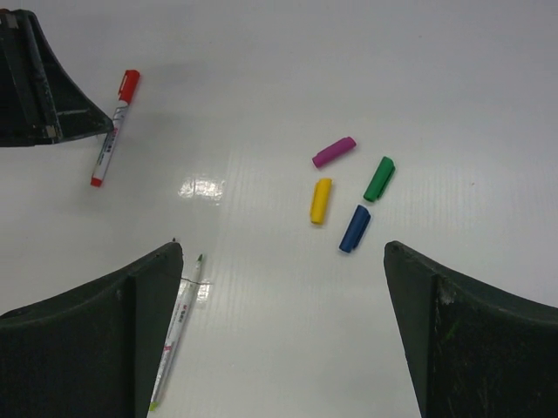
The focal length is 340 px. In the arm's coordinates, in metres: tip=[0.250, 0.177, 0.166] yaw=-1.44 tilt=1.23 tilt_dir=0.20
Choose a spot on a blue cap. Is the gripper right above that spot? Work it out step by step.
Blue cap: pixel (361, 218)
Going straight down, the gripper lands at: (319, 288)
Gap right in the image ~ 0.039 m
Gap up in the image ~ 0.057 m
Image right, in the arm's axes = (cos(yaw), sin(yaw)) = (cos(-1.44), sin(-1.44)) = (0.130, -0.991)
Image up, in the arm's axes = (-sin(yaw), cos(yaw)) = (0.991, 0.130)
Move = gap right * image right + gap up * image up = 0.039 * (0.130, -0.991) + 0.057 * (0.991, 0.130) = (0.062, -0.031) m
Target = tip + move = (0.250, 0.177) + (0.062, -0.031) = (0.312, 0.146) m
Distance to move = sqrt(0.062**2 + (-0.031)**2) = 0.069 m
Lined up (within 0.02 m)? 0.069 >= 0.02, so no
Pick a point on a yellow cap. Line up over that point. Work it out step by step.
Yellow cap: pixel (323, 189)
Going straight down, the gripper lands at: (319, 288)
Gap right in the image ~ 0.007 m
Gap up in the image ~ 0.086 m
Image right, in the arm's axes = (cos(yaw), sin(yaw)) = (cos(-1.44), sin(-1.44)) = (0.130, -0.991)
Image up, in the arm's axes = (-sin(yaw), cos(yaw)) = (0.991, 0.130)
Move = gap right * image right + gap up * image up = 0.007 * (0.130, -0.991) + 0.086 * (0.991, 0.130) = (0.086, 0.004) m
Target = tip + move = (0.250, 0.177) + (0.086, 0.004) = (0.336, 0.181) m
Distance to move = sqrt(0.086**2 + 0.004**2) = 0.086 m
Lined up already (within 0.02 m)? 0.086 >= 0.02, so no
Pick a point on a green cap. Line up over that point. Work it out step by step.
Green cap: pixel (386, 169)
Going straight down, the gripper lands at: (319, 288)
Gap right in the image ~ 0.064 m
Gap up in the image ~ 0.101 m
Image right, in the arm's axes = (cos(yaw), sin(yaw)) = (cos(-1.44), sin(-1.44)) = (0.130, -0.991)
Image up, in the arm's axes = (-sin(yaw), cos(yaw)) = (0.991, 0.130)
Move = gap right * image right + gap up * image up = 0.064 * (0.130, -0.991) + 0.101 * (0.991, 0.130) = (0.108, -0.050) m
Target = tip + move = (0.250, 0.177) + (0.108, -0.050) = (0.358, 0.127) m
Distance to move = sqrt(0.108**2 + (-0.050)**2) = 0.119 m
Lined up already (within 0.02 m)? 0.119 >= 0.02, so no
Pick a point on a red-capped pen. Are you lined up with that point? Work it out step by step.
Red-capped pen: pixel (131, 80)
Going straight down, the gripper lands at: (319, 288)
Gap right in the image ~ -0.202 m
Gap up in the image ~ 0.233 m
Image right, in the arm's axes = (cos(yaw), sin(yaw)) = (cos(-1.44), sin(-1.44)) = (0.130, -0.991)
Image up, in the arm's axes = (-sin(yaw), cos(yaw)) = (0.991, 0.130)
Move = gap right * image right + gap up * image up = -0.202 * (0.130, -0.991) + 0.233 * (0.991, 0.130) = (0.205, 0.230) m
Target = tip + move = (0.250, 0.177) + (0.205, 0.230) = (0.455, 0.407) m
Distance to move = sqrt(0.205**2 + 0.230**2) = 0.308 m
Lined up (within 0.02 m)? 0.308 >= 0.02, so no
